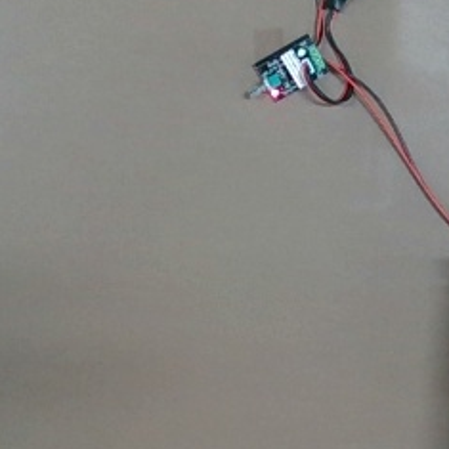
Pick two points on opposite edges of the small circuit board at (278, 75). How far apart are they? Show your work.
True size: about 6.5 cm
Edge pixels: (249, 92), (320, 52)
Size in the image = sqrt((320 - 249)^2 + (92 - 52)^2) = 81 px
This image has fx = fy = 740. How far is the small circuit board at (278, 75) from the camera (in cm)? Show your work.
Distance = focal length * true size / size in the image = 740 * 6.5 / 81 = 59.4 cm
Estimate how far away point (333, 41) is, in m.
0.594
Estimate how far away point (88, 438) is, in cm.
62.6
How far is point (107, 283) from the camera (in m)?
0.613
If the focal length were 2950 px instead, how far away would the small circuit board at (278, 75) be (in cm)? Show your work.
Distance = focal length * true size / size in the image = 2950 * 6.5 / 81 = 236.7 cm
